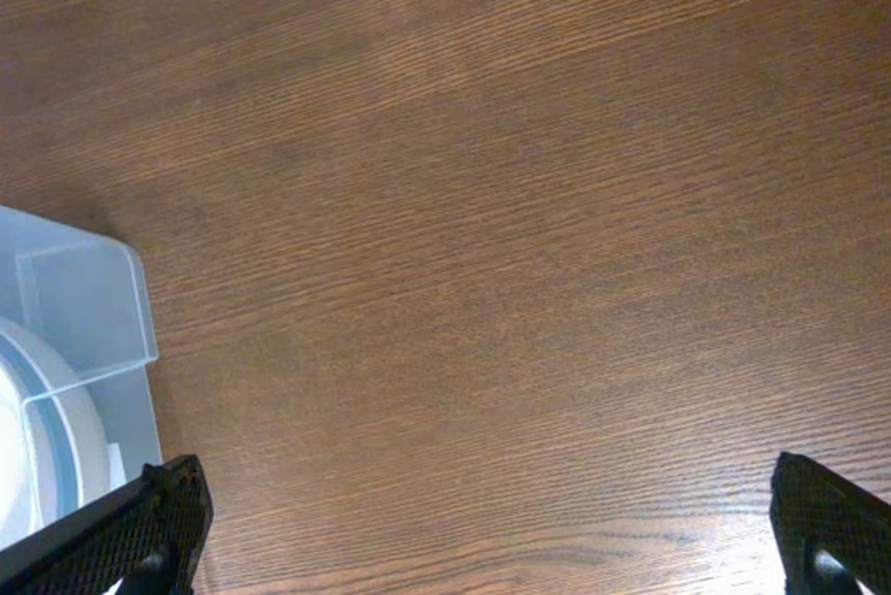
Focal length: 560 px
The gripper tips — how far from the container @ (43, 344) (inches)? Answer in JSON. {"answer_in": 12.1}
